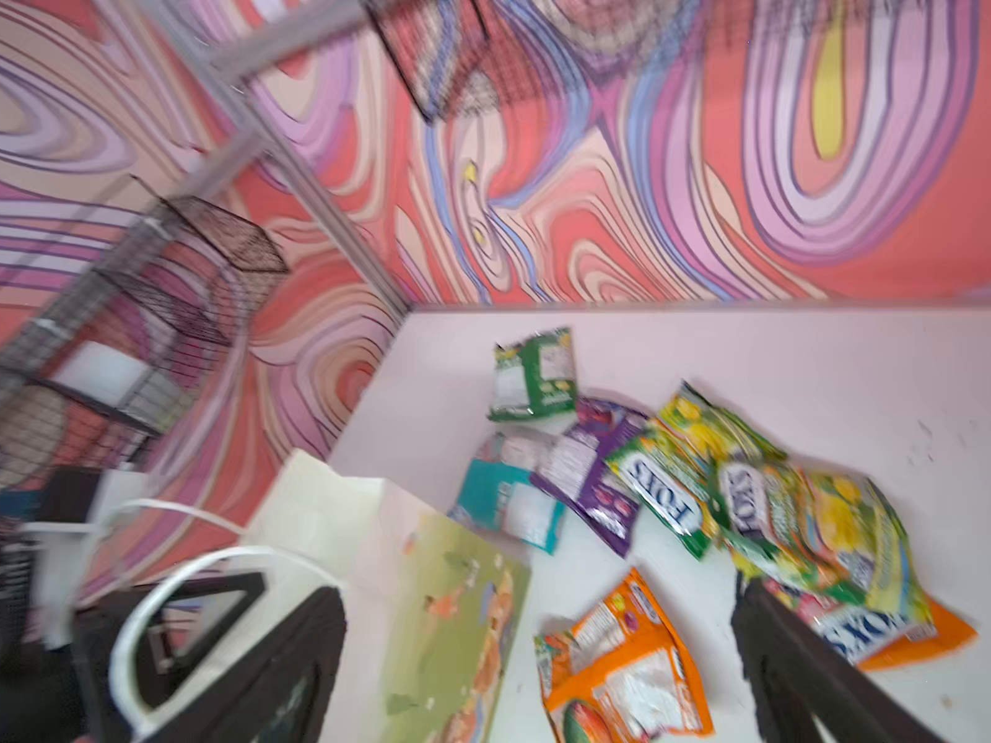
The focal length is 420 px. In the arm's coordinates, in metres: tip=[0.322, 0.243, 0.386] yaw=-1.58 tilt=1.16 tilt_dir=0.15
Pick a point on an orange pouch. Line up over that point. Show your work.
Orange pouch: at (619, 679)
Where the gripper would land: (676, 692)
Offset right in the image ≈ -0.047 m
Offset up in the image ≈ 0.010 m
Image right, in the arm's axes = (cos(yaw), sin(yaw)) = (cos(-1.58), sin(-1.58)) = (-0.009, -1.000)
Image up, in the arm's axes = (-sin(yaw), cos(yaw)) = (1.000, -0.009)
Move = offset right × image right + offset up × image up = -0.047 × (-0.009, -1.000) + 0.010 × (1.000, -0.009) = (0.010, 0.047) m
Goal = tip + move = (0.322, 0.243) + (0.010, 0.047) = (0.332, 0.290) m
Length of the move = √(0.010² + 0.047²) = 0.048 m
Already lined up (within 0.02 m)? 0.048 ≥ 0.02, so no
